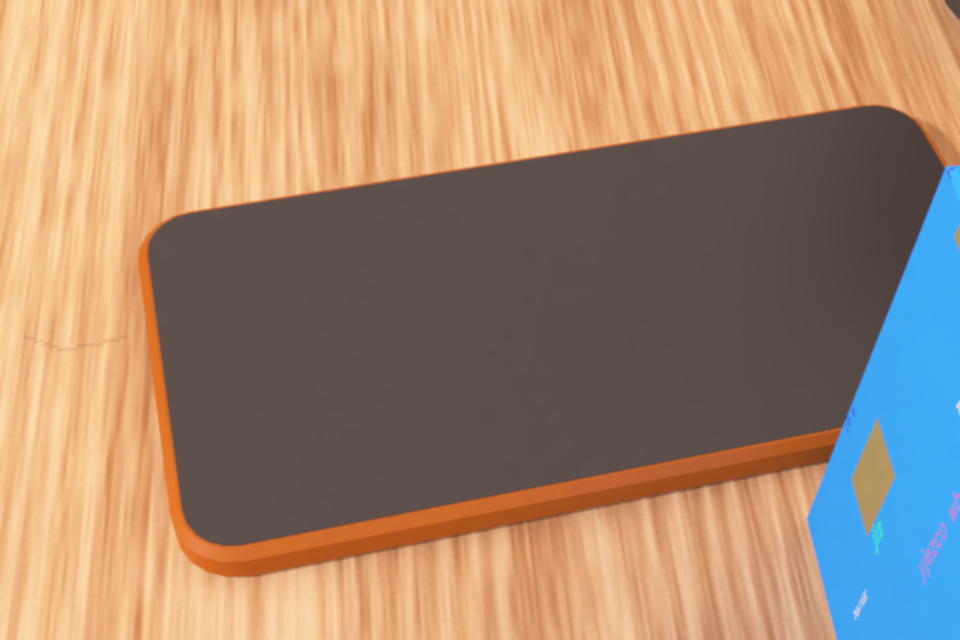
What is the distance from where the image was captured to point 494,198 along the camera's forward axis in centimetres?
27.6

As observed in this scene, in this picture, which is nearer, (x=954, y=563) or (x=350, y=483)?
(x=954, y=563)

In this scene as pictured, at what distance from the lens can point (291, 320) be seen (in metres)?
0.257

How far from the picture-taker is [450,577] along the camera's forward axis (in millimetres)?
236

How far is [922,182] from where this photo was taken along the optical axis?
0.281 metres

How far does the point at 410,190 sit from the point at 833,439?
0.091 meters

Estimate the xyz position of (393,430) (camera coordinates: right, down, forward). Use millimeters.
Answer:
(-14, 18, 243)

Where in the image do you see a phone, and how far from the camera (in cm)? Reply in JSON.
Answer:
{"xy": [523, 333], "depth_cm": 25.6}

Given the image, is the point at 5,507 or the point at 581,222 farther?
the point at 581,222

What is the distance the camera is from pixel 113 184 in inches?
11.28

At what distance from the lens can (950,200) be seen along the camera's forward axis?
0.576 feet

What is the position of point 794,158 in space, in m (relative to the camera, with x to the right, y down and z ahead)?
(0.061, -0.031, 0.284)

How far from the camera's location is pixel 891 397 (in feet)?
0.654

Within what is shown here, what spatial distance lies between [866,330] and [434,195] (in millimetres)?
83

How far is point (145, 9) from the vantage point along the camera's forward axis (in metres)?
0.319

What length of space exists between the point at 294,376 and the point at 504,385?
0.118 feet

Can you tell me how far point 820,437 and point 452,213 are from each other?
3.11 inches
